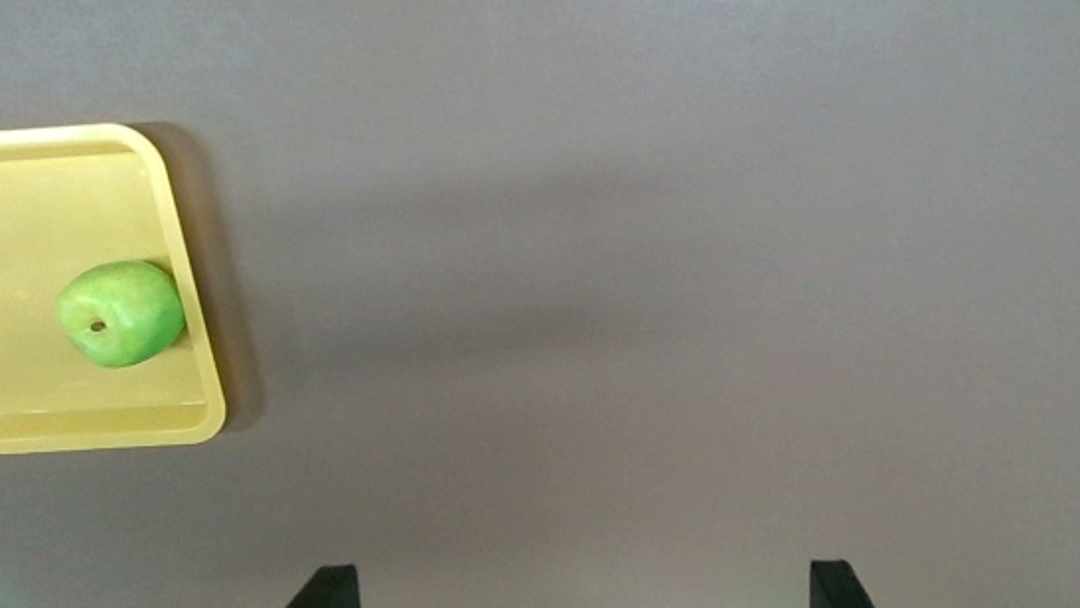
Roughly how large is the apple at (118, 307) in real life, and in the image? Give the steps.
Physical span: about 7.6 cm
Endpoints: (99, 268), (144, 359)
Span in pixels = sqrt((144 - 99)^2 + (359 - 268)^2) = 102 px
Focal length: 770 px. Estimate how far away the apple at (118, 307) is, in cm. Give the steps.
Depth = focal length * physical span / span in pixels = 770 * 7.6 / 102 = 57.4 cm
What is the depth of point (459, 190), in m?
0.594
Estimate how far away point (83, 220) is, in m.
0.606
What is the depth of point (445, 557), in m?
0.704
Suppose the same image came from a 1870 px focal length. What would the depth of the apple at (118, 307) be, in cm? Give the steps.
Depth = focal length * physical span / span in pixels = 1870 * 7.6 / 102 = 139.3 cm
